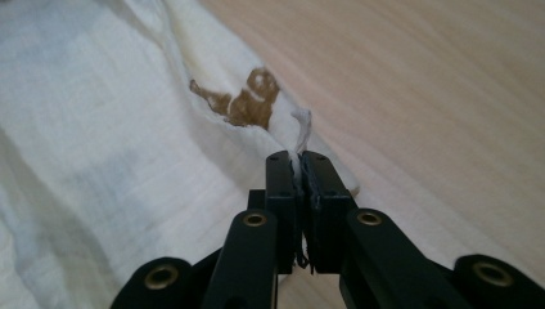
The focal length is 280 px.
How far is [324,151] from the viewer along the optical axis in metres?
0.150

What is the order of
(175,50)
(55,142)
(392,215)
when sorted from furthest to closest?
(175,50), (55,142), (392,215)

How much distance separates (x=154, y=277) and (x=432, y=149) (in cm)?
15.1

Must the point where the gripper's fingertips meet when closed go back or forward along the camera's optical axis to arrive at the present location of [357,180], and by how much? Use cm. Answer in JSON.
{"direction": "forward", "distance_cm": 3.4}

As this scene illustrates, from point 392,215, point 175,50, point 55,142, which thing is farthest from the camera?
point 175,50

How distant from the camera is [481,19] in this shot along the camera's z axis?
0.642 ft

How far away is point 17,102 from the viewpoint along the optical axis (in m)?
0.179

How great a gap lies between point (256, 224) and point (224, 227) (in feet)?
0.255

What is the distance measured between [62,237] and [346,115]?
16.4cm

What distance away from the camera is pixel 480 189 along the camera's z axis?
0.143 m

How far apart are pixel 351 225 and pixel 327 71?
13.5cm

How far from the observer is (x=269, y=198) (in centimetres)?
7.4

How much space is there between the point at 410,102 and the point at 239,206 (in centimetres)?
11.8

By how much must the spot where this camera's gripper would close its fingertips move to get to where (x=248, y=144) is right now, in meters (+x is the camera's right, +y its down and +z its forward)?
(-0.021, -0.012, 0.039)

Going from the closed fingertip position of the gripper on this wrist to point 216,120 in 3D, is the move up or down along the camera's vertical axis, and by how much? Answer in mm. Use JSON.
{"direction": "up", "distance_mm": 26}

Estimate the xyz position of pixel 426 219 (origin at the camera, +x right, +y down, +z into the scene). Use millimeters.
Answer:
(76, 32, 137)

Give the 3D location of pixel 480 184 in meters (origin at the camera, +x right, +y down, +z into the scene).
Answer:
(0.108, 0.016, 0.144)

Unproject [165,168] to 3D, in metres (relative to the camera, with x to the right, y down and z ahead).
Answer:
(-0.059, 0.008, 0.155)

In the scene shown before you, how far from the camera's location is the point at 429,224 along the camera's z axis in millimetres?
136

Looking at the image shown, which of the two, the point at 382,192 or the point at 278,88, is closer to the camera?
the point at 382,192

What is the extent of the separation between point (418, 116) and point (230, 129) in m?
0.110

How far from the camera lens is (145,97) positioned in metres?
0.177

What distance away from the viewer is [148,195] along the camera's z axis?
0.148 meters

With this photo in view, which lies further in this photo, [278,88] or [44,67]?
[44,67]

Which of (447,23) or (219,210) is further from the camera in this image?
(447,23)

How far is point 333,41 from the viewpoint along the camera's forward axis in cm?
19.1

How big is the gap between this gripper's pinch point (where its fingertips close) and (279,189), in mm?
35
